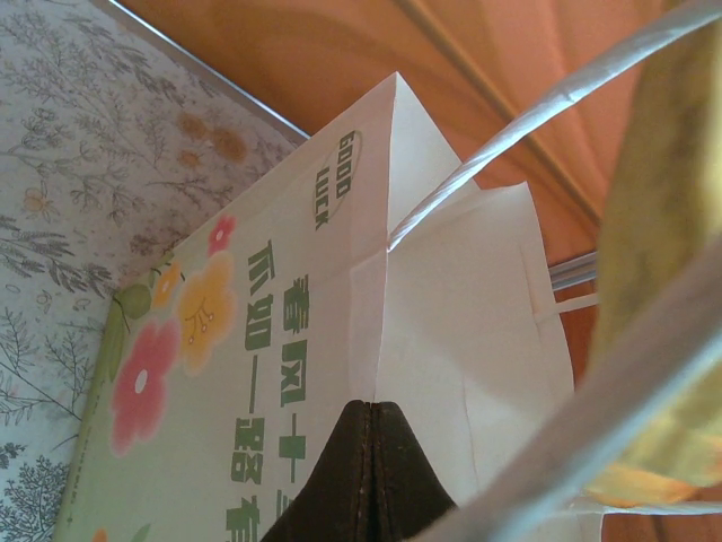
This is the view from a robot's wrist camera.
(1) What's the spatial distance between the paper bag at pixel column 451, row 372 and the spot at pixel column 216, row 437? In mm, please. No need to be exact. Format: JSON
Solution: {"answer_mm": 123}
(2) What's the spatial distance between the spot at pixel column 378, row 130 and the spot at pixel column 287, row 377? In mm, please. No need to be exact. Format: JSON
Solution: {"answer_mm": 89}
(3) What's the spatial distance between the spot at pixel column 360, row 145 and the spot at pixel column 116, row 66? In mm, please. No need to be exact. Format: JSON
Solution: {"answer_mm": 336}
